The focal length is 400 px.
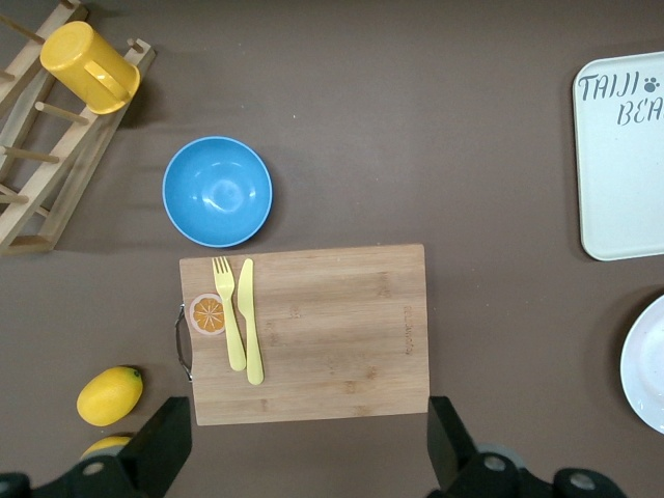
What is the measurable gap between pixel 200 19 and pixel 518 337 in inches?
23.90

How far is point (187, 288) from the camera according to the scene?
0.543m

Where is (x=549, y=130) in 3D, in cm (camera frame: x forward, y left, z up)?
(53.4, -28.7, 16.5)

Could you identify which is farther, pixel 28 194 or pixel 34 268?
pixel 34 268

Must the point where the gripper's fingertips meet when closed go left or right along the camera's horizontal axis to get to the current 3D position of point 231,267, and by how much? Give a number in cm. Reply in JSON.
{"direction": "left", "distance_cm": 12.8}

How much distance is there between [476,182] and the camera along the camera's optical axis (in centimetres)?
54.1

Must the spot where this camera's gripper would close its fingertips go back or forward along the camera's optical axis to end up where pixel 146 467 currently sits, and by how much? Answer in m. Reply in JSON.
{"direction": "back", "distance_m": 0.047}

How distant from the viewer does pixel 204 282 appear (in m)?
0.541

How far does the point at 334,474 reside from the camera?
58.0cm

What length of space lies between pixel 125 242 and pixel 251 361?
239 mm

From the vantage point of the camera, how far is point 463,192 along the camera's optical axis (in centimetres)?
54.3

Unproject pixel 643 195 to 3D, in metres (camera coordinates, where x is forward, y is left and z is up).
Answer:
(0.542, -0.420, 0.079)

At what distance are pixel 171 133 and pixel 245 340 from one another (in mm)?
296

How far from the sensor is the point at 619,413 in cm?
57.4

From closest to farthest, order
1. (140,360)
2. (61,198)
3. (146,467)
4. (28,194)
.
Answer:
1. (146,467)
2. (28,194)
3. (61,198)
4. (140,360)

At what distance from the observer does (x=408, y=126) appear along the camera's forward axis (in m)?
0.534

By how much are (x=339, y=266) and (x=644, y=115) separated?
0.454 m

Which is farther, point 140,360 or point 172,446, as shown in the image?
point 140,360

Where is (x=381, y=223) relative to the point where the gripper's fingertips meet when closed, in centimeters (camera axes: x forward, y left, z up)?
(38.2, -7.3, 10.3)

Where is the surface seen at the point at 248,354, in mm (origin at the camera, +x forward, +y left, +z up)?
(546, 118, -137)

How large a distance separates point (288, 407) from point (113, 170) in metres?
0.402

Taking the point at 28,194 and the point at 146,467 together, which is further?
the point at 28,194

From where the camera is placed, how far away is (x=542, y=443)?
1.895 feet

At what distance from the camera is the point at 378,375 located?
1.818 feet

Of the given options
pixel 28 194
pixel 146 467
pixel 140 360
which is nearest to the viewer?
pixel 146 467

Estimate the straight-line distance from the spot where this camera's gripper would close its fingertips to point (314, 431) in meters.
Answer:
0.452

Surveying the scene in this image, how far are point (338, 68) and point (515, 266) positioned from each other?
1.171 feet
